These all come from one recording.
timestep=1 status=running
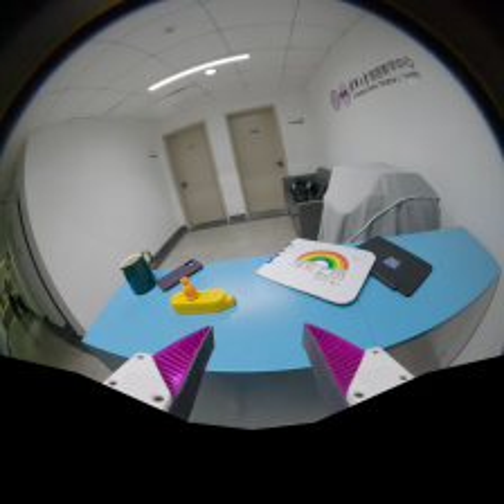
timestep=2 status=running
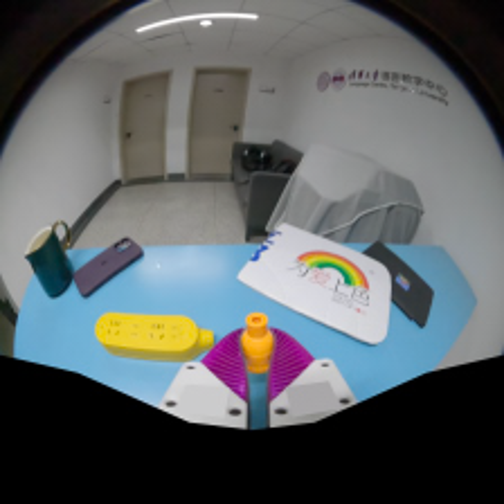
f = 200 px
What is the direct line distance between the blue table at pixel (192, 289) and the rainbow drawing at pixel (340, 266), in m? 0.29 m
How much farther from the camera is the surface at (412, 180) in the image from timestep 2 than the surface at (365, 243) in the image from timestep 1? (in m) 0.28 m
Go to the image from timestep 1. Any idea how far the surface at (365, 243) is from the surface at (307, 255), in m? 0.20 m
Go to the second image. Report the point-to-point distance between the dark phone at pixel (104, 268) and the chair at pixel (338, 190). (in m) 0.78 m
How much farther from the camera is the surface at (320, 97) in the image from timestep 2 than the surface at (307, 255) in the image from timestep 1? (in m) 1.02 m
